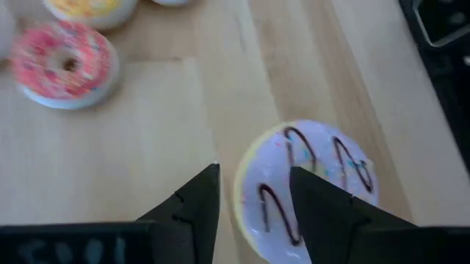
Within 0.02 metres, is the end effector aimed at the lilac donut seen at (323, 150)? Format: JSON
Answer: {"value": false}
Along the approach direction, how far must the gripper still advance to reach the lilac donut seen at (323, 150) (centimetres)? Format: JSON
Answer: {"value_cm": 2.1}
